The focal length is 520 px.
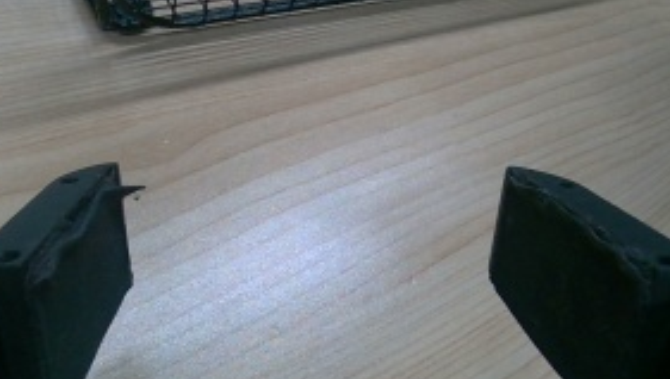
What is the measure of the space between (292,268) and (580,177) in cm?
13.8

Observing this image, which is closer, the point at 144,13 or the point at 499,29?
the point at 144,13

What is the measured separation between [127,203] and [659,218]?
0.705 ft

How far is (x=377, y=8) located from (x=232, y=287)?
0.523 feet

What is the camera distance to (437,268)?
180 millimetres

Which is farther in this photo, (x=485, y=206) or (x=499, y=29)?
(x=499, y=29)

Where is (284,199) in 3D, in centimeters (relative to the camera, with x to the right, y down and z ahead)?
(-1.7, 0.3, 17.4)

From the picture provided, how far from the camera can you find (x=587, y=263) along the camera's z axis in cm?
8.4

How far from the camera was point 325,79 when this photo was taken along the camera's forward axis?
21.2cm

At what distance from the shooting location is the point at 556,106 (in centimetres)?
25.3

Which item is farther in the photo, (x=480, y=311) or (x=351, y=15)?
(x=351, y=15)

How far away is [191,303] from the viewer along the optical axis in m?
0.144

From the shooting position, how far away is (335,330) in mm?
155

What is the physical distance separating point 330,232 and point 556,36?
18.8cm

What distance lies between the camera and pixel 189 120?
0.585 ft

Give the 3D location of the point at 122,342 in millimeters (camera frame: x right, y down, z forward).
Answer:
(-57, 41, 132)

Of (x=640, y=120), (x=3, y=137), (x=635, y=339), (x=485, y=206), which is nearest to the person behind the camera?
(x=635, y=339)

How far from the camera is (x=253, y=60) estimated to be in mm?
204

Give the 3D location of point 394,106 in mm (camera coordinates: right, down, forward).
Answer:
(24, -34, 216)

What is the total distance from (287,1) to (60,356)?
0.184 metres

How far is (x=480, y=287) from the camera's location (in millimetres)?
181

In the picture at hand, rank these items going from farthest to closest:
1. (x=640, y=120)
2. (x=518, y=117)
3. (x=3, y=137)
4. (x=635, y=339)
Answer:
(x=640, y=120), (x=518, y=117), (x=3, y=137), (x=635, y=339)
